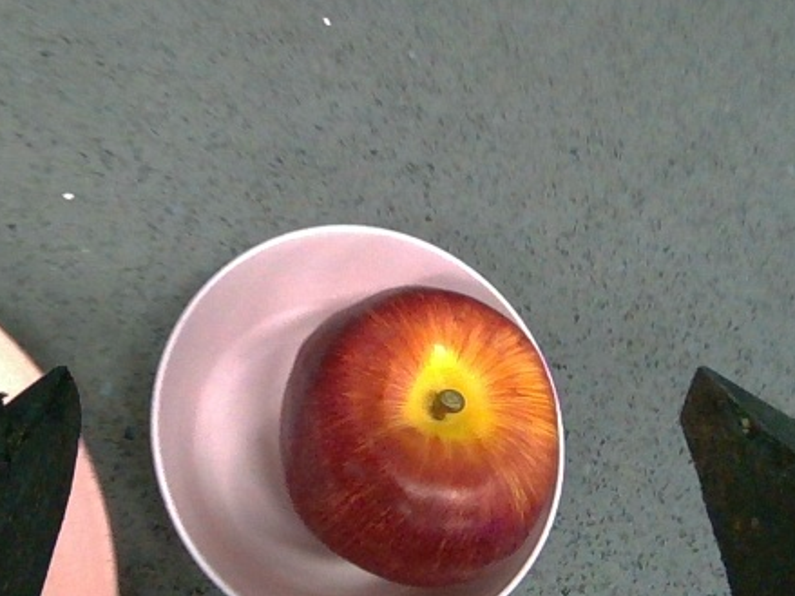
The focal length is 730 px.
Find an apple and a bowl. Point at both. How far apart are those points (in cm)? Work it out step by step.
Apple: pixel (419, 419), depth ≈ 18.2 cm
Bowl: pixel (238, 337), depth ≈ 24.2 cm
Gap across the image ≈ 5.3 cm
Depth gap = 24.2 − 18.2 = 6.0 cm
Straight-line distance = √(gap across the image² + depth gap²) = √(5.3² + 6.0²) = 8.0 cm
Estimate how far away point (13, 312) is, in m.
0.247
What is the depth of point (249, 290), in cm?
23.2
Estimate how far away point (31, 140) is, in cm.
27.9
